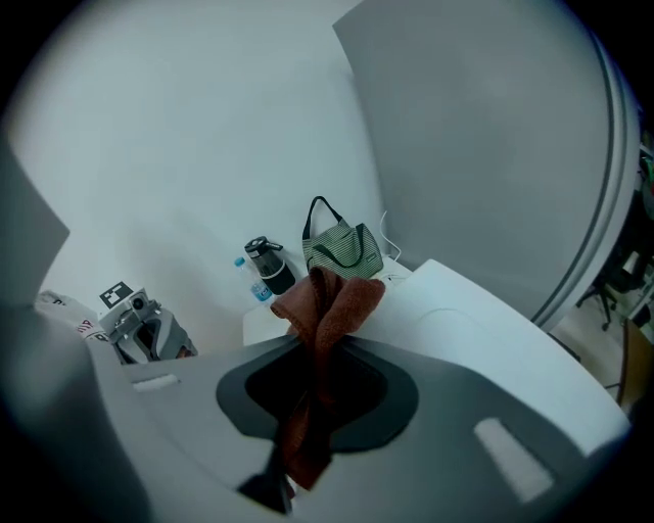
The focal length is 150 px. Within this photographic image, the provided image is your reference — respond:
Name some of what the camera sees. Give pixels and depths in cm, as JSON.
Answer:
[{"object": "cloth", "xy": [329, 301], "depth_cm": 10.6}]

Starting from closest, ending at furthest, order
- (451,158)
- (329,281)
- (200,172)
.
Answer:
(329,281) → (451,158) → (200,172)

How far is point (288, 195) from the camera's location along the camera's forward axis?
44.3cm

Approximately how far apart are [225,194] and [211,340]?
612 mm

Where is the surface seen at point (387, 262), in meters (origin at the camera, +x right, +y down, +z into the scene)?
(0.225, 0.013, 0.533)

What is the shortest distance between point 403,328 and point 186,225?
0.56m

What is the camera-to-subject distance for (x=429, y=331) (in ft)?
0.35

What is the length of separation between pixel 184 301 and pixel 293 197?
1.767 ft

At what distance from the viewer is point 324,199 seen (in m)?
0.49

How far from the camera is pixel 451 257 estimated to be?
0.36 metres

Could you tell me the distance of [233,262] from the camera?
1.526 feet

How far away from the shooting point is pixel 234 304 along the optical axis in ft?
1.74

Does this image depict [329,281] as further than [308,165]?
No

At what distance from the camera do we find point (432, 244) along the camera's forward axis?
1.275 feet

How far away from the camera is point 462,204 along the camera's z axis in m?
0.27

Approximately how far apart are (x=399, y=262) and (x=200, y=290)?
2.385ft

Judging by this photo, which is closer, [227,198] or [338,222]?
[227,198]

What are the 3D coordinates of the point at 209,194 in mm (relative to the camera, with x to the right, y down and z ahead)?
(-322, -178, 355)
